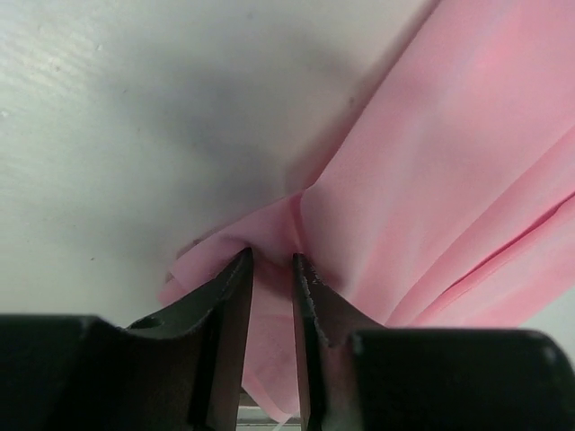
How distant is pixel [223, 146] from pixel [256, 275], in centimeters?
about 6.0 centimeters

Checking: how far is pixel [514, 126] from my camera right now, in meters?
about 0.160 meters

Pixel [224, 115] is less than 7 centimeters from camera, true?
no

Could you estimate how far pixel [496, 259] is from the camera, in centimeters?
about 20.9 centimeters

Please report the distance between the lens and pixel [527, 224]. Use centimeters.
about 19.9 centimeters

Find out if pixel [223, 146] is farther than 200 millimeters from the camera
no

